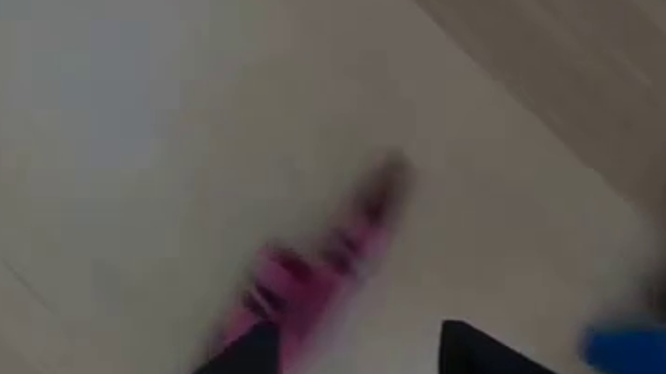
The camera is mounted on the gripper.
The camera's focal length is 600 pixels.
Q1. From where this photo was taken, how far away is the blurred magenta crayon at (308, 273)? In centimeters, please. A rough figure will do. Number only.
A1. 13

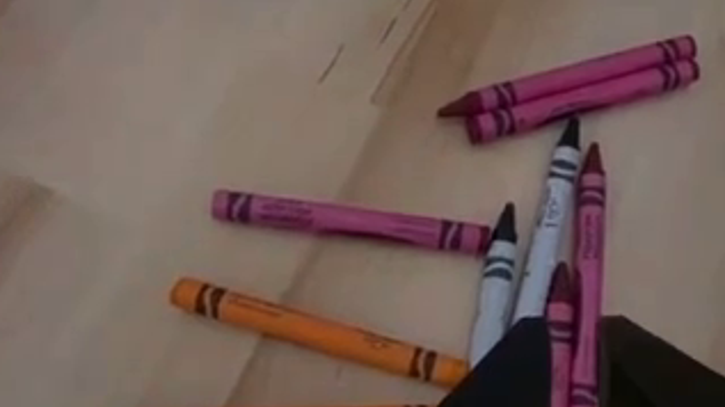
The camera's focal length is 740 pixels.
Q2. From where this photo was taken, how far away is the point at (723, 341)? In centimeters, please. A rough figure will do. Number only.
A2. 21

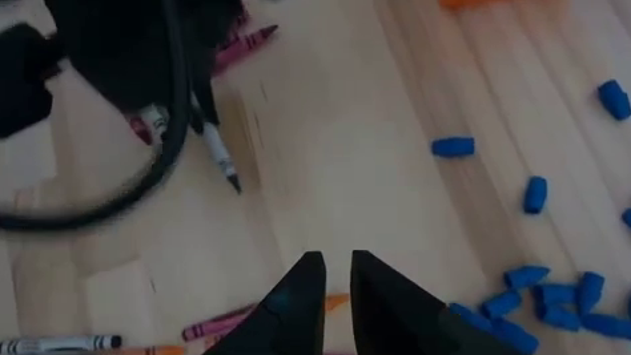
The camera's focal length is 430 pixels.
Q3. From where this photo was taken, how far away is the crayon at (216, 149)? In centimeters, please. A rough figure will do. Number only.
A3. 28

